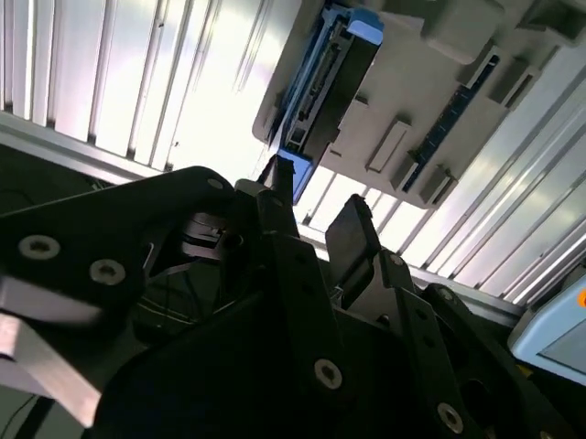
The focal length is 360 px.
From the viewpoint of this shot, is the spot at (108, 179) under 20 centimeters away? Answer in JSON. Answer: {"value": false}
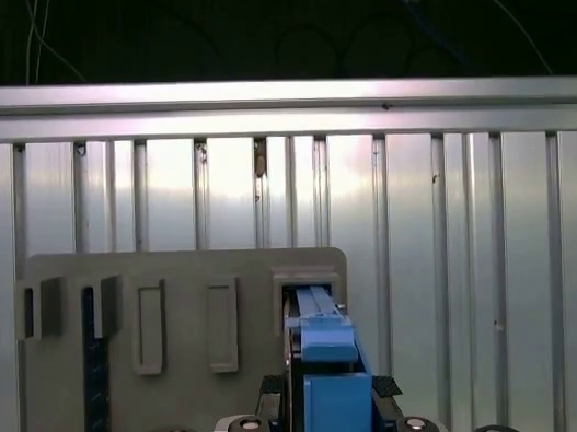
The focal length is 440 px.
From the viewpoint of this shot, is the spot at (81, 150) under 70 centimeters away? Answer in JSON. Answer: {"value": true}
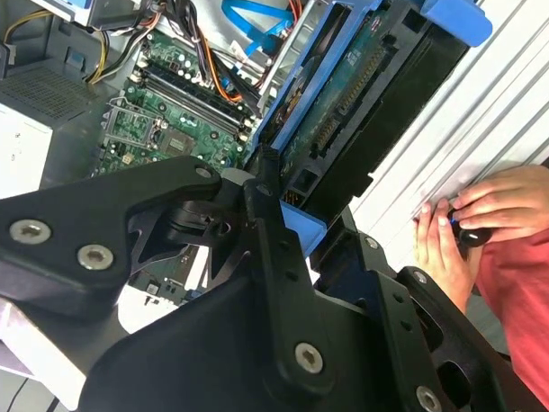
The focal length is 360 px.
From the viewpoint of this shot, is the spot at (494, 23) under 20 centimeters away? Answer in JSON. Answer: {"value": false}
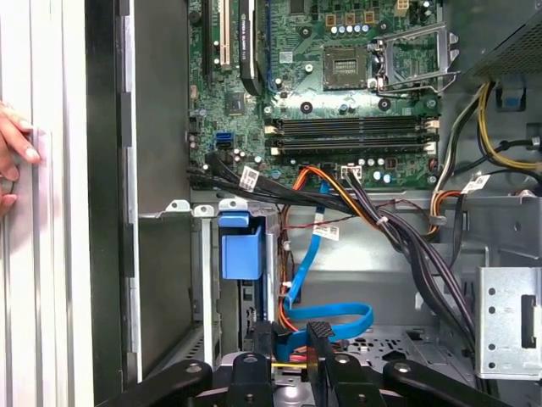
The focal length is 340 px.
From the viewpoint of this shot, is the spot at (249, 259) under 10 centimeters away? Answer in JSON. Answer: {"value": false}
